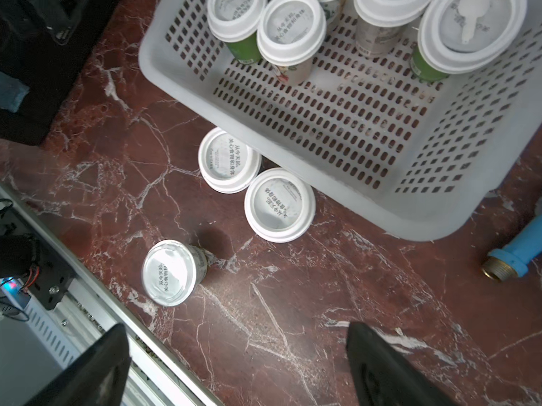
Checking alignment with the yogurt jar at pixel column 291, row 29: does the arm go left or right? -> right
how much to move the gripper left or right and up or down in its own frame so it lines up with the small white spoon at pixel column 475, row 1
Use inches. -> right 8.1, then up 5.4
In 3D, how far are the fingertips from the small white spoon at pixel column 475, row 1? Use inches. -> 12.5
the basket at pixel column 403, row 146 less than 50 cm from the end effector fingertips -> yes
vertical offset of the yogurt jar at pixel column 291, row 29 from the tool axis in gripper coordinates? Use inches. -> up 4.8
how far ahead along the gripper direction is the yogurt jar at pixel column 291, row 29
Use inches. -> 9.7
